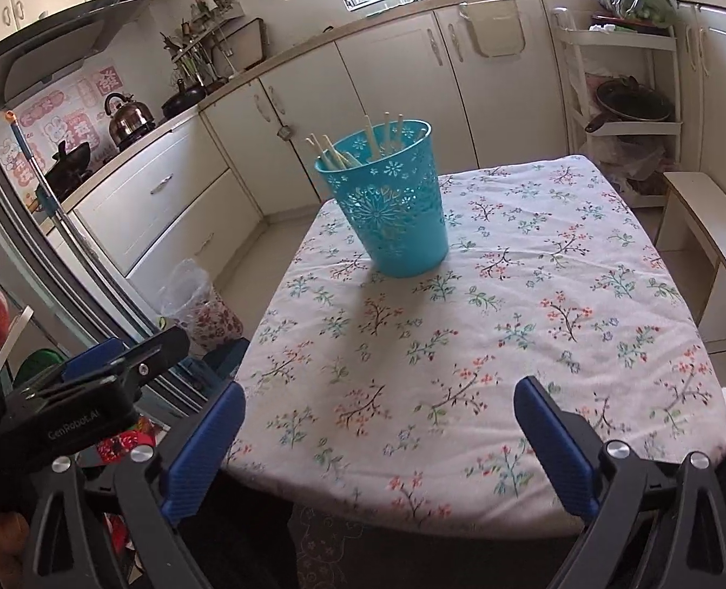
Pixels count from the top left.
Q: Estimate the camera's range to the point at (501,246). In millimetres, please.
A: approximately 377 millimetres
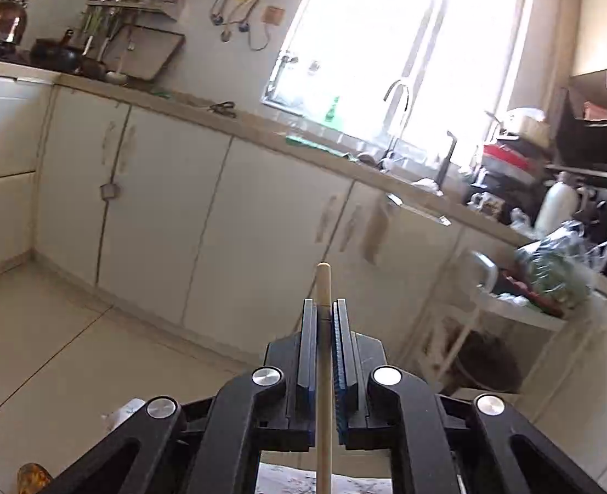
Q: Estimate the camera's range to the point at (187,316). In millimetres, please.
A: approximately 1100 millimetres
